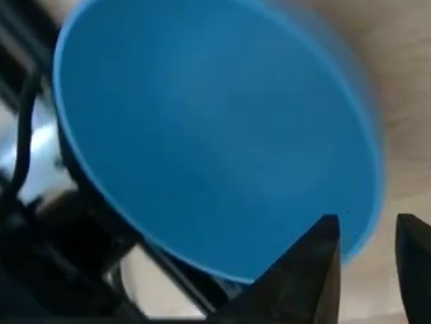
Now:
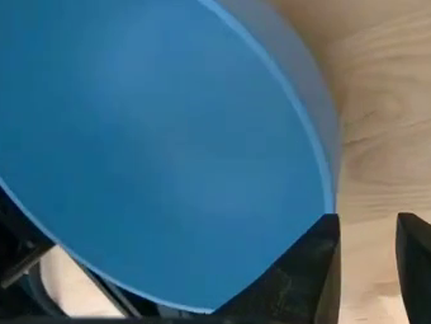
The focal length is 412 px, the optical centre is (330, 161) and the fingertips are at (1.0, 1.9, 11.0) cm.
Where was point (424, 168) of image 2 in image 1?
out of view
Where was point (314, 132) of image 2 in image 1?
[366, 120]
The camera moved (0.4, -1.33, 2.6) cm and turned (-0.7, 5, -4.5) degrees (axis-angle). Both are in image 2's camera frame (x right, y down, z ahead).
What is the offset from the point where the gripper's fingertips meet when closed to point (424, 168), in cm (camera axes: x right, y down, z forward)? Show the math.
Match in image 1: out of view, so can't triangulate
Depth by eye: about 19.7 cm
Right of the camera = (x - centre x) * depth / focal length = (424 - 330) * 19.7 / 412 = 4.5 cm
Down from the camera = (y - centre y) * depth / focal length = (168 - 161) * 19.7 / 412 = 0.3 cm
Offset = (right, down, depth) - fingertips = (4.5, 0.3, 19.7) - (1.0, 1.9, 11.0) = (3.5, -1.6, 8.7) cm
If I closed now, would that point be between the fingertips? no
